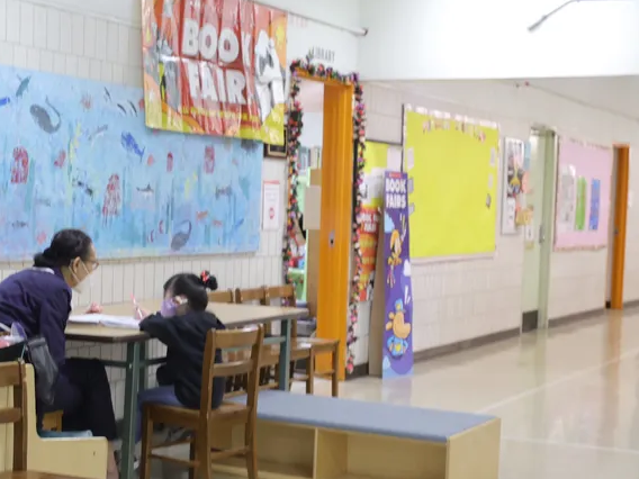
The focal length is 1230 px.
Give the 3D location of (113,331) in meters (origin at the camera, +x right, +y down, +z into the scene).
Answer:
(-0.94, 0.42, 5.52)

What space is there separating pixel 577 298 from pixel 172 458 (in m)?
10.3

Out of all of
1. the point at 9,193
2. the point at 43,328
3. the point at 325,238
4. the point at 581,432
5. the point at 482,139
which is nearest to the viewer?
the point at 43,328

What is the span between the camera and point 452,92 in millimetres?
11199

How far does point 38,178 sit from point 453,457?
2539mm

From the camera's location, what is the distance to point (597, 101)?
15362 mm

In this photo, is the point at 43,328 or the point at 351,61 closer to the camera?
the point at 43,328

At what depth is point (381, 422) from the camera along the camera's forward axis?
5.92m

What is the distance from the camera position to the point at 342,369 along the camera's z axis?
952 centimetres

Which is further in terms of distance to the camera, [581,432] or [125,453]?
[581,432]

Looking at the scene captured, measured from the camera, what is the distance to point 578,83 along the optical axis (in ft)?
46.9

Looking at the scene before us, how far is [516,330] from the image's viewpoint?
13.1 metres

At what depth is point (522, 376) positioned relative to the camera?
10218mm

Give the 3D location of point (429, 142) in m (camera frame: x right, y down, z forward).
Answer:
(0.94, -0.84, 10.82)

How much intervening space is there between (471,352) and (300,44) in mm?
3923

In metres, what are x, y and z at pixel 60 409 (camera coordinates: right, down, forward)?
(-1.20, 0.79, 5.60)

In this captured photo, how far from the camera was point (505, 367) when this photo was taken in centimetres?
1069

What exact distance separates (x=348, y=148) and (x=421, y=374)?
76.9 inches

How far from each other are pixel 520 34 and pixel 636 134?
822 centimetres

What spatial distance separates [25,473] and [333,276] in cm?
548

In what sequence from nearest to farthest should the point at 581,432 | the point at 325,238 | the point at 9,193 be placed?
the point at 9,193, the point at 581,432, the point at 325,238

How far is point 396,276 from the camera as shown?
9.83 m

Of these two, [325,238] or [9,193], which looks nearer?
[9,193]
